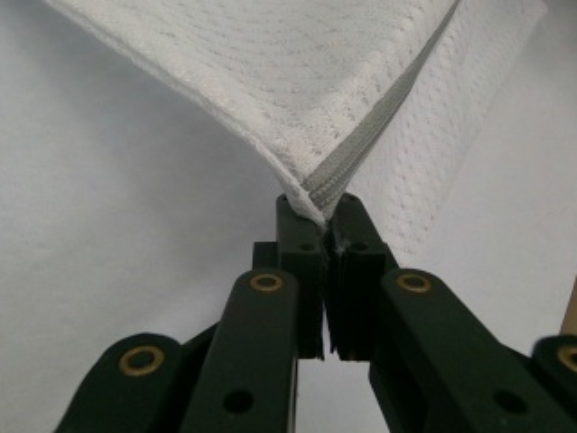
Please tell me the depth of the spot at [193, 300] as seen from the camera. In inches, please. Looks like 4.6 inches.
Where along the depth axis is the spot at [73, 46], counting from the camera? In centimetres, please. Roughly 12.1 centimetres.
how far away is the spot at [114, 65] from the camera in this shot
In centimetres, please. Depth: 12.1 centimetres.
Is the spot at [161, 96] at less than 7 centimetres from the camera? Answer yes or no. No
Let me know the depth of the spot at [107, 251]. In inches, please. Its depth is about 4.3 inches.
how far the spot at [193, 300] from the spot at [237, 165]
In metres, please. I'd say 0.048 metres.
